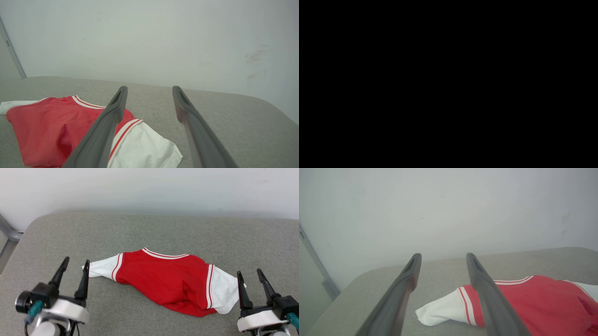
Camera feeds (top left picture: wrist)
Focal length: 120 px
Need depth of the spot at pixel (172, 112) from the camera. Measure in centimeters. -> 30.0 cm.
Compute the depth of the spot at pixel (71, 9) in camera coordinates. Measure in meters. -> 0.550 m.
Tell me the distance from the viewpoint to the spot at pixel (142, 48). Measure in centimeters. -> 56.2 cm.
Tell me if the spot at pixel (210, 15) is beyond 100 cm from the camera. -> No.
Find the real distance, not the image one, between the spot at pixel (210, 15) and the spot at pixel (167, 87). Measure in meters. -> 0.349 m.
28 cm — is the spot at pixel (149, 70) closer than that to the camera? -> No.
